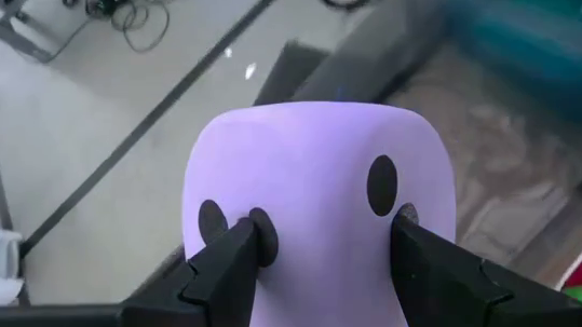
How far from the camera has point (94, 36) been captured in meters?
1.998

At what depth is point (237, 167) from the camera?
0.353ft

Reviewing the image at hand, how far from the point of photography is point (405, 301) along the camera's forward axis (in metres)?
0.091

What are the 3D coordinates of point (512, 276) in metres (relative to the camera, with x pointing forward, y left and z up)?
(0.067, -0.042, -0.022)

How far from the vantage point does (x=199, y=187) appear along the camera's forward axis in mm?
119

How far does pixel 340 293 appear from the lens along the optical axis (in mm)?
91

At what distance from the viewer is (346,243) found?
0.295 feet

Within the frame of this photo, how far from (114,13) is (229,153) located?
228.9cm

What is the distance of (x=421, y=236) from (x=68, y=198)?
6.273 ft

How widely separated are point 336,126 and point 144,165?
1.568m

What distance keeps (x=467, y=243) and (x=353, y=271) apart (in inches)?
5.74

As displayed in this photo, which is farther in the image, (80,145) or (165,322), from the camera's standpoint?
(80,145)

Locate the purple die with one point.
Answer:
(315, 218)

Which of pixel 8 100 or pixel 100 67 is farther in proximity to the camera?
pixel 8 100

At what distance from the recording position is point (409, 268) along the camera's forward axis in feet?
0.287

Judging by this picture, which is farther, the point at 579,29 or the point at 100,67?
the point at 100,67

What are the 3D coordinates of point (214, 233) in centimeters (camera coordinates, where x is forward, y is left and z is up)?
(11.3, 2.5, -2.3)

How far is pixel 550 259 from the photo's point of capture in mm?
144
